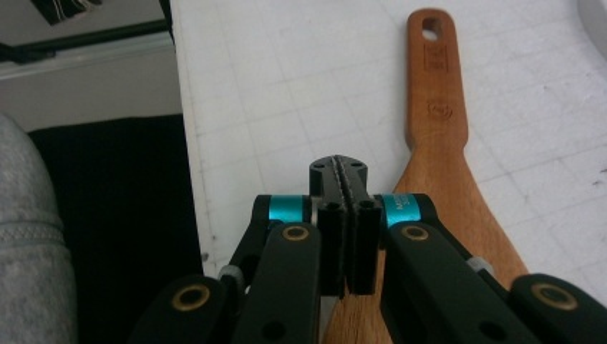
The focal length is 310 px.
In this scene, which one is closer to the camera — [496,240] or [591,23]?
[496,240]

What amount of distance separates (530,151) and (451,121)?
36 millimetres

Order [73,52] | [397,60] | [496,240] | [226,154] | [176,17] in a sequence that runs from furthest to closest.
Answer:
[73,52]
[176,17]
[397,60]
[226,154]
[496,240]

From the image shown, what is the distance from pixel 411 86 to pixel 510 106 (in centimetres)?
4.7

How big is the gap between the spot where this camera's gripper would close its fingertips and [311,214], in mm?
31

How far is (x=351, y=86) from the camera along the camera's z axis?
15.1 cm

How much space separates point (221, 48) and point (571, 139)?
172 mm

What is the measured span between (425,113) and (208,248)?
0.10m

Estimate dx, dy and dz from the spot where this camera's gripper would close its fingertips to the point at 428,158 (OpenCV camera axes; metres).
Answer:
(0.039, -0.012, 0.006)

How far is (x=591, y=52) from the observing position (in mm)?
159

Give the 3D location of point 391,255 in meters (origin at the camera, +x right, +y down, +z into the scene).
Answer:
(0.019, 0.018, 0.067)

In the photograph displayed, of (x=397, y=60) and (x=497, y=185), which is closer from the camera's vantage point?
(x=497, y=185)

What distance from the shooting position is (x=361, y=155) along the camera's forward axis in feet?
0.42

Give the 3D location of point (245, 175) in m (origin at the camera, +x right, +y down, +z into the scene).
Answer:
(-0.023, 0.002, 0.127)

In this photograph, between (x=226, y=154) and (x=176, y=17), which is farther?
(x=176, y=17)

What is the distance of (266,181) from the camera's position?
12.5 centimetres

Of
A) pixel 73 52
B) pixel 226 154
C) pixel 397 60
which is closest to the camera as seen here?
pixel 226 154

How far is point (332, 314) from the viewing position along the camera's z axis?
8.3 cm

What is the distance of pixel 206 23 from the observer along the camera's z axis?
0.18 metres

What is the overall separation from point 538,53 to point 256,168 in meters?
0.16

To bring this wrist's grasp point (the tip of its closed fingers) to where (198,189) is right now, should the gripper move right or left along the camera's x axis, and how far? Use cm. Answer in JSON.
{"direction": "left", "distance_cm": 5.1}

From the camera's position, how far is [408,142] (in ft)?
0.43

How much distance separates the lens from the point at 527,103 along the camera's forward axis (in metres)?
0.14

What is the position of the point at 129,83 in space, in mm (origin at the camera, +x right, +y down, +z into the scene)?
(-602, -304, 1072)

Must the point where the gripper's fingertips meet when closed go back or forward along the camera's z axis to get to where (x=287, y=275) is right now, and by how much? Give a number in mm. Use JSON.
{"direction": "back", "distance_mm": 56}

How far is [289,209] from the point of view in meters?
0.08

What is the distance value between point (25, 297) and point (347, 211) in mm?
139
